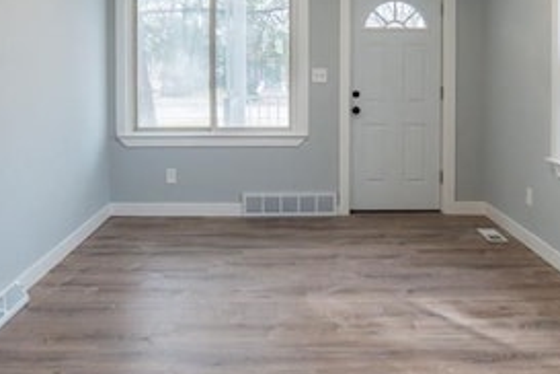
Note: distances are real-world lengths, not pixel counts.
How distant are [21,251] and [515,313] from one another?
2.65 metres

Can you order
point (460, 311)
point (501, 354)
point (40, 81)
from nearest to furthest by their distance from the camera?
point (501, 354), point (460, 311), point (40, 81)

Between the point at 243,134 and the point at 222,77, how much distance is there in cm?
52

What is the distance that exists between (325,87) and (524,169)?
1.94 meters

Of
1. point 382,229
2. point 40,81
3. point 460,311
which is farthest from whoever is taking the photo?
point 382,229

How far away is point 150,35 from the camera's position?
23.1ft

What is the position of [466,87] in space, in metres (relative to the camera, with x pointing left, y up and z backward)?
(-1.57, 0.83, -6.94)

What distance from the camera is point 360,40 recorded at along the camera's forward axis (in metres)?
6.98

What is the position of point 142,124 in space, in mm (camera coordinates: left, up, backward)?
(1142, 522, -7092)

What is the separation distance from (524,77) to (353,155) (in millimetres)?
1809

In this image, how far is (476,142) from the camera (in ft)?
22.9

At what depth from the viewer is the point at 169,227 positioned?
663 centimetres

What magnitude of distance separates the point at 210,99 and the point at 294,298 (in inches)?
119

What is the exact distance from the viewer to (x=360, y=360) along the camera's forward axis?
3.50 metres

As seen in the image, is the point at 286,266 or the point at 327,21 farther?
the point at 327,21

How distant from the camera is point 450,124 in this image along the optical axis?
275 inches

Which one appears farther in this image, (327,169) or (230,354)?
(327,169)

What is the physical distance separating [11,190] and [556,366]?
2.85 m

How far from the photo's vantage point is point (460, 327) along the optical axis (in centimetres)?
392

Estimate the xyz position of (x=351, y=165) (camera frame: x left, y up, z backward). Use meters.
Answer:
(-0.62, 0.18, -7.11)

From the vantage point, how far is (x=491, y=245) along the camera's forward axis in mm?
5756

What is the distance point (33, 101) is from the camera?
488 cm
